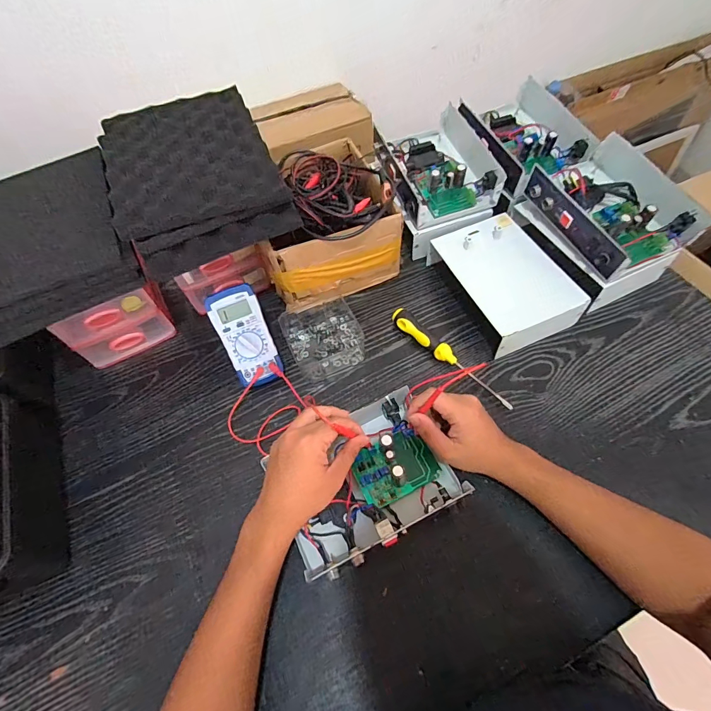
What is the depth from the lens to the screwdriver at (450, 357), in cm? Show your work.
Opposite edges: (393, 312), (512, 409)
Actual span parallel to the image plane ≈ 22.1 cm
Span in pixels = √((512 - 393)² + (409 - 312)²) = 154 px
Focal length ≈ 390 px
Depth = focal length · actual span / span in pixels = 390 · 22.1 / 154 = 56.0 cm
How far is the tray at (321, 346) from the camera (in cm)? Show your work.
Opposite edges: (310, 308), (342, 375)
Actual span parallel to the image plane ≈ 11.3 cm
Span in pixels = √((342 - 310)² + (375 - 308)²) = 74 px
Depth = focal length · actual span / span in pixels = 390 · 11.3 / 74 = 59.6 cm
